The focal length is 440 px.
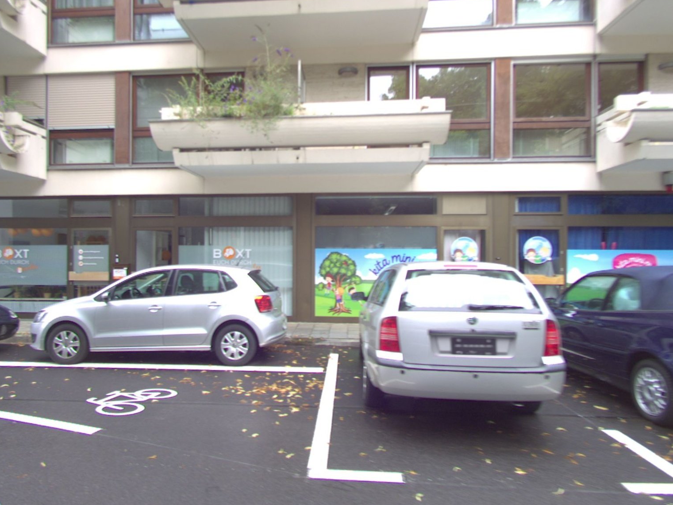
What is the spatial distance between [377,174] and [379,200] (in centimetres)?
142

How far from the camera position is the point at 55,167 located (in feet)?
32.2

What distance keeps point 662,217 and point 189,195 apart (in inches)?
391

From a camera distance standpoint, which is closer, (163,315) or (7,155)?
(163,315)

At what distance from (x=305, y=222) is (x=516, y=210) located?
14.5ft

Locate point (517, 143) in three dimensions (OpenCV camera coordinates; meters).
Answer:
(3.90, -2.29, 9.83)

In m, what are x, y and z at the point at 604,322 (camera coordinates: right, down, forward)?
(2.87, 0.73, 4.95)

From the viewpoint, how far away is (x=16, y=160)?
876cm

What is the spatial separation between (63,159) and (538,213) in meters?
10.9

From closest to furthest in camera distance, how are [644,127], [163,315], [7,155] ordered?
[163,315] → [644,127] → [7,155]

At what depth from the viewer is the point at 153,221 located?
973 cm

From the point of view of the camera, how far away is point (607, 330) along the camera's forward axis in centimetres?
485

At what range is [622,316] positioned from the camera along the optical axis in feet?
15.5

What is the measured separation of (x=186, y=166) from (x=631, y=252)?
9.13 m

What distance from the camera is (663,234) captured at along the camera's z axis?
955 centimetres

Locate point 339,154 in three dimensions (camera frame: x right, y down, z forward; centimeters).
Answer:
(5, -175, 813)

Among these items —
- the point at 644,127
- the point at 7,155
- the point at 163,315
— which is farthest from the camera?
the point at 7,155

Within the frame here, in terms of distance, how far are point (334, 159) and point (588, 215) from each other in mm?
5452

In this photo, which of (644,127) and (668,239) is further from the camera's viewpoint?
(668,239)

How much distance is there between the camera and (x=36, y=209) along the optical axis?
12.3 meters

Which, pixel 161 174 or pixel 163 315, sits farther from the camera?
pixel 161 174

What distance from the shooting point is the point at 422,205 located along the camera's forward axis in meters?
12.0

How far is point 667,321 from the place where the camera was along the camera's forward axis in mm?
4142
